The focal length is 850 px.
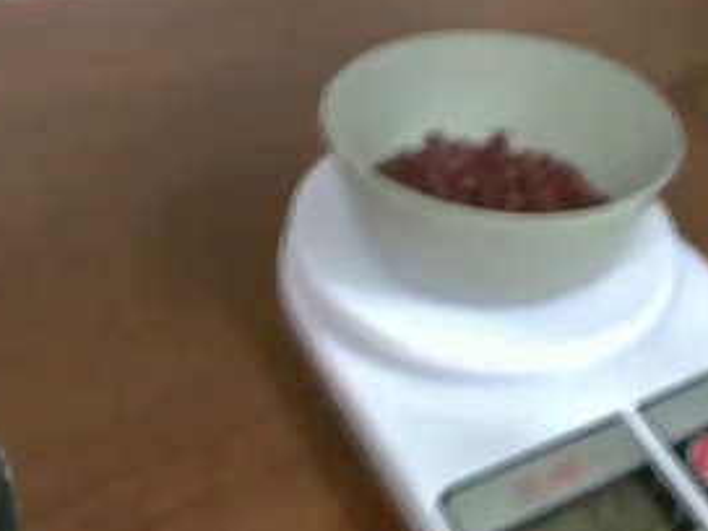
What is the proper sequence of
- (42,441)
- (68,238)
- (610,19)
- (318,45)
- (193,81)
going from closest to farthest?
(42,441), (68,238), (193,81), (318,45), (610,19)

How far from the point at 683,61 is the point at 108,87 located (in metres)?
0.341

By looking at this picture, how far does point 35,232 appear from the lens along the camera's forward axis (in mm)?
369

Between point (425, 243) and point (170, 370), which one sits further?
point (170, 370)

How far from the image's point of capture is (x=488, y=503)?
24.2 centimetres

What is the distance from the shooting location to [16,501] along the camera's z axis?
0.270m

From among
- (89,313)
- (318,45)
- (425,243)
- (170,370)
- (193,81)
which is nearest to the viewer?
(425,243)

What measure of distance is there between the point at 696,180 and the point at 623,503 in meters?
0.214

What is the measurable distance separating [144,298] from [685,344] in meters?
0.203

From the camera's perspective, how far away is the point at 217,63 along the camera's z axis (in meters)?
0.489

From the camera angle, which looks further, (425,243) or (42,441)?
(42,441)

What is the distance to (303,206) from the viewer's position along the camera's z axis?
1.053ft

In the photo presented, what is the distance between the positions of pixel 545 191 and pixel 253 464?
5.46 inches

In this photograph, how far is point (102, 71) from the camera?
1.578 feet

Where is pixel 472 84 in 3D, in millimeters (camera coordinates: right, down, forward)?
(48, -72, 332)

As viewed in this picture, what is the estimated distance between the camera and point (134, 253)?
35.8 centimetres

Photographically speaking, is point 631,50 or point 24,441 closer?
point 24,441

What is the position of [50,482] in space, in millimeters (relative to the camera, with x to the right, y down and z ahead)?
(-93, 67, 274)

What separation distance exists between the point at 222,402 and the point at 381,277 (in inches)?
2.76

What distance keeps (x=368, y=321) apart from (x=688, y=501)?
111 millimetres

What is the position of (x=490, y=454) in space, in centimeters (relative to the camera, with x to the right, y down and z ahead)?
(4.1, 5.6, 25.3)

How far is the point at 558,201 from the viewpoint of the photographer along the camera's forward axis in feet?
0.997

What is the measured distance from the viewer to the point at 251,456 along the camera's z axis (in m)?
0.281
